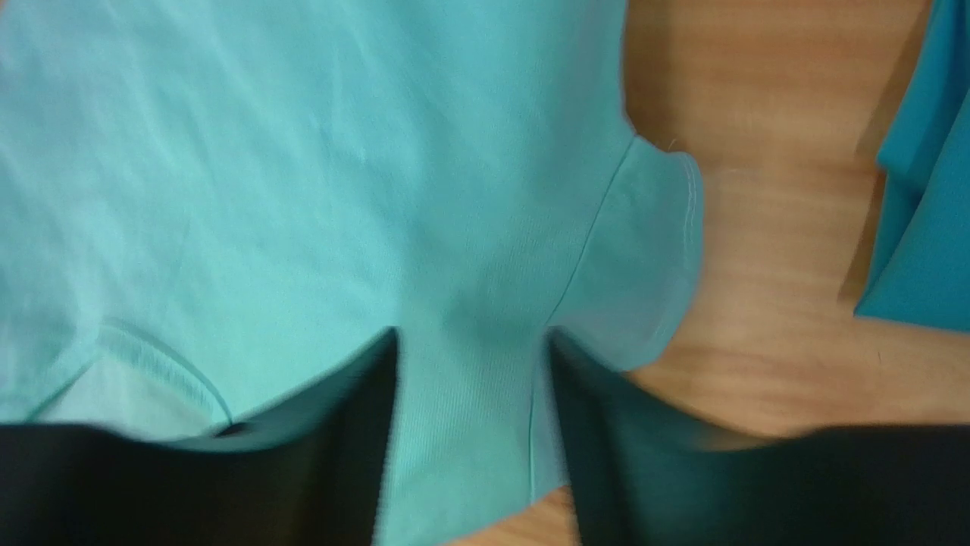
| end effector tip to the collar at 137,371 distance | 35.6 centimetres. |
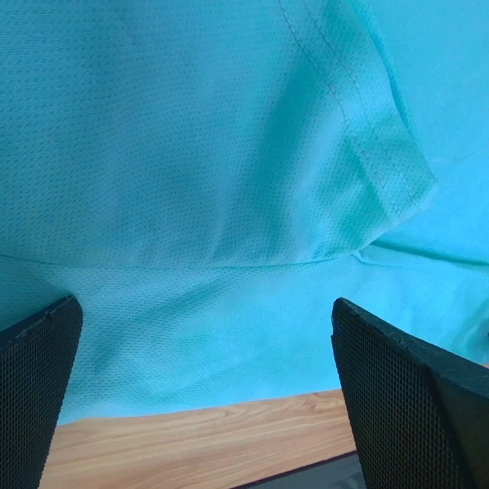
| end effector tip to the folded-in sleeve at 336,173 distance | 7.6 centimetres. |
